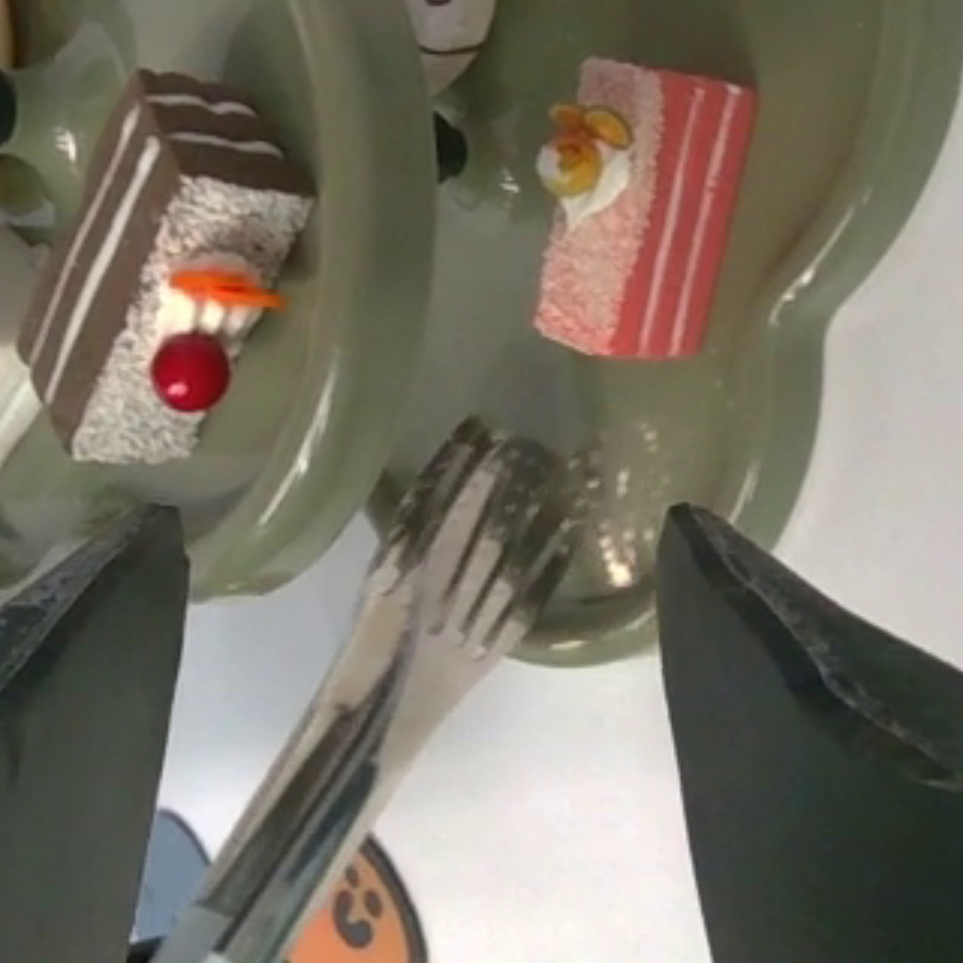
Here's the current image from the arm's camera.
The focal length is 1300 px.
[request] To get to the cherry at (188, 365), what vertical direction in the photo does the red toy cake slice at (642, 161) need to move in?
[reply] down
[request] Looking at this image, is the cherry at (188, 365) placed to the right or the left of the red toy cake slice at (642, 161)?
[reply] left
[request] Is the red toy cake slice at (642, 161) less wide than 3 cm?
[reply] no
